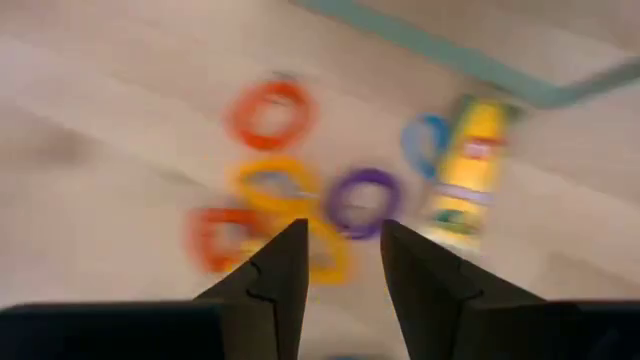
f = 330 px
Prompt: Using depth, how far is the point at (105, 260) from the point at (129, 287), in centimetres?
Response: Best guess: 2.7 centimetres.

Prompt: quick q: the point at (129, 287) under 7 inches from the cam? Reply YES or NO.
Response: NO

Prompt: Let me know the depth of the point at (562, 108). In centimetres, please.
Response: Estimated at 21.6 centimetres.

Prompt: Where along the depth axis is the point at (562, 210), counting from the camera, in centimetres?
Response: The point at (562, 210) sits about 21.5 centimetres away.

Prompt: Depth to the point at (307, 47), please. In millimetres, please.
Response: 231 millimetres from the camera.

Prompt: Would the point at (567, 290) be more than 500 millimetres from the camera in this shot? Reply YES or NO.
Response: NO

